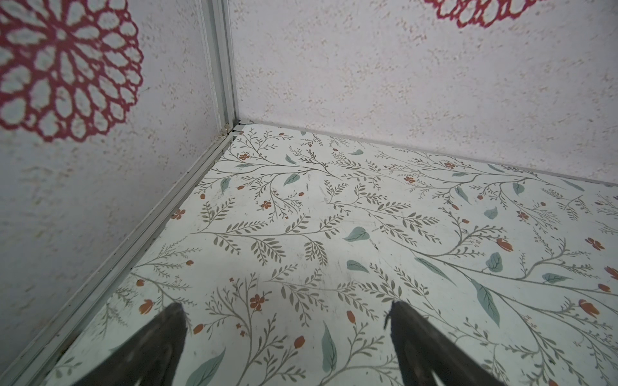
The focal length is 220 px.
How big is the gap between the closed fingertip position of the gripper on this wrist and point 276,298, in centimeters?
11.7

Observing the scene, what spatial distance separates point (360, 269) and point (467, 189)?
0.227m

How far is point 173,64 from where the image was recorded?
317 mm

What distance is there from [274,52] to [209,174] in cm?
24.0

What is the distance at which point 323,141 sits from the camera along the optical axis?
0.398 meters

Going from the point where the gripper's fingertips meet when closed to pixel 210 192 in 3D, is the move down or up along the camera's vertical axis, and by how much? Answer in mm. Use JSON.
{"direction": "up", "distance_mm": 49}

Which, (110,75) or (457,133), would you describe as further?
(457,133)

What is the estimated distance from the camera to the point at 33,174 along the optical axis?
0.612 feet

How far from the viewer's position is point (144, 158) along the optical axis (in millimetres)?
296

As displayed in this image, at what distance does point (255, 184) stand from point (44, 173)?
8.09 inches

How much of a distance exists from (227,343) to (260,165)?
224mm

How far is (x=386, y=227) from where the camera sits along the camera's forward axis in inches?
10.48

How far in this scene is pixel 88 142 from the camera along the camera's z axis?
0.738ft

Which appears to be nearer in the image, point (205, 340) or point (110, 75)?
point (205, 340)

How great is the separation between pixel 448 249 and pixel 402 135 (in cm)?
24.6

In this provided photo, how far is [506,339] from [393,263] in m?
0.100

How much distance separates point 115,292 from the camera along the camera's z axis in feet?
0.656

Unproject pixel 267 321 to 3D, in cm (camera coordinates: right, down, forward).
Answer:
(-2.0, 10.6, 18.9)

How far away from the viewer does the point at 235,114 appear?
0.471 meters

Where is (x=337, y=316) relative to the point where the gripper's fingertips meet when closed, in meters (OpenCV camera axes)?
(0.043, 0.054, 0.100)

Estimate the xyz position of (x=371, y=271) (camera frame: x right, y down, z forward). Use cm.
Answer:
(8.5, 7.8, 22.5)

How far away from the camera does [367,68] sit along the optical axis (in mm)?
371

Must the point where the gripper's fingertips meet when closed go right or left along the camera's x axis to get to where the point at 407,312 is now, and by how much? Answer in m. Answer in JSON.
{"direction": "right", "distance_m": 0.045}

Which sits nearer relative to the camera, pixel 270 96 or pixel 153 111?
pixel 153 111

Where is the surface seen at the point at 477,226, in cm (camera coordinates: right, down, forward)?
(23.6, 4.2, 27.2)

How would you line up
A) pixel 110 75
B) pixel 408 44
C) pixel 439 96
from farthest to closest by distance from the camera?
pixel 439 96
pixel 408 44
pixel 110 75

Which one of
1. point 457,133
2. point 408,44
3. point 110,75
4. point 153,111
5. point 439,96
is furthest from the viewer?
point 457,133
